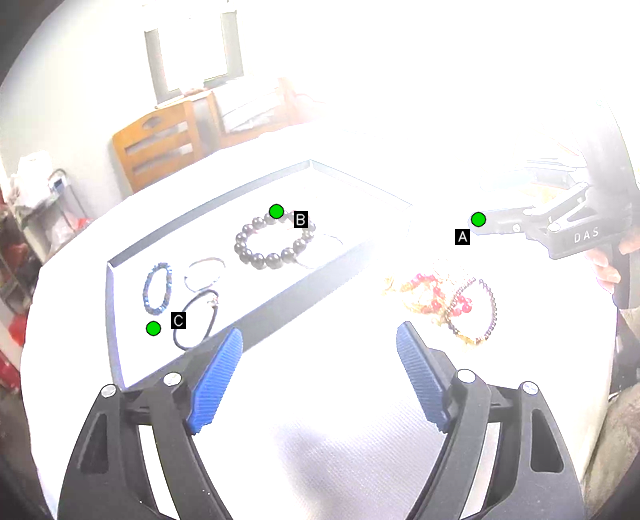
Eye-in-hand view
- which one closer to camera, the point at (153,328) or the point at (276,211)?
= point at (153,328)
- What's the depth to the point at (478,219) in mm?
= 145
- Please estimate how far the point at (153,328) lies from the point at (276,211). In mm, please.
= 194
